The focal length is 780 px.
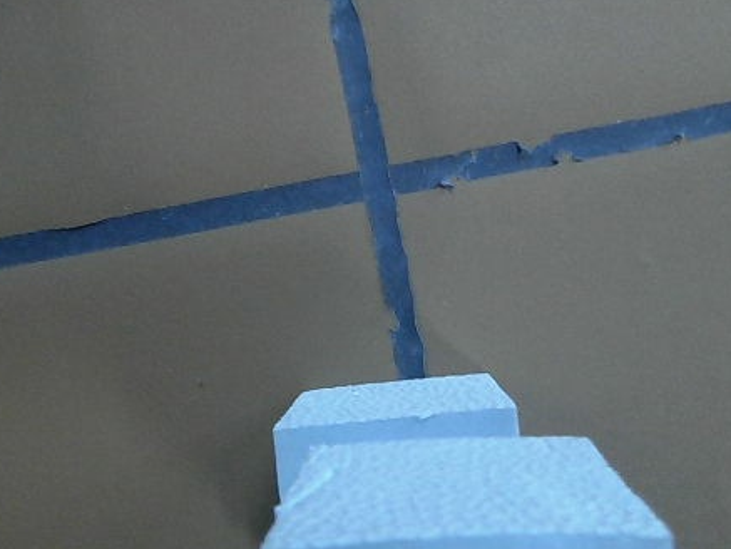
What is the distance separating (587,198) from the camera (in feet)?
0.803

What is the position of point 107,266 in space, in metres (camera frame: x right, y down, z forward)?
(-0.081, -0.003, 0.250)

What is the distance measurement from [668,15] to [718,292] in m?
0.090

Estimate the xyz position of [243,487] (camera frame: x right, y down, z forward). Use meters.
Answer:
(-0.038, 0.067, 0.250)

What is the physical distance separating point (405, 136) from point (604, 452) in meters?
0.118

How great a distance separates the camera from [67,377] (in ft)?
0.824

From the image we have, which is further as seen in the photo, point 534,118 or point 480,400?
point 534,118

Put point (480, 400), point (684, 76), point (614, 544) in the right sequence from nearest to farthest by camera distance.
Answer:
point (614, 544) < point (480, 400) < point (684, 76)

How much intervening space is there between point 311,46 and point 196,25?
37mm

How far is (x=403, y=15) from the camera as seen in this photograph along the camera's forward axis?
0.246 meters

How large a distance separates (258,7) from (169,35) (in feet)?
0.097

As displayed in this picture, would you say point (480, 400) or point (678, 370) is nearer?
point (480, 400)

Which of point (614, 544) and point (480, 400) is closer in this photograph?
point (614, 544)

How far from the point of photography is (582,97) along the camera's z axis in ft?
0.802

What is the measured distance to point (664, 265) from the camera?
9.62 inches

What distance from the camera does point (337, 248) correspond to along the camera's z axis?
24.8cm

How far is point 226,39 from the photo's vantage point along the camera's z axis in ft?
0.814

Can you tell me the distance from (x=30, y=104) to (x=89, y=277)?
0.058 m

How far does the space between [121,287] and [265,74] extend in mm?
81

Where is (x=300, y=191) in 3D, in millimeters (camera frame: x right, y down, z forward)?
(-21, -26, 248)

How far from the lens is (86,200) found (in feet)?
0.820

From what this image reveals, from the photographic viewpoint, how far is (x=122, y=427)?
0.251 meters

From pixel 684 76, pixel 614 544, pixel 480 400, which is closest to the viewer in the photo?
pixel 614 544
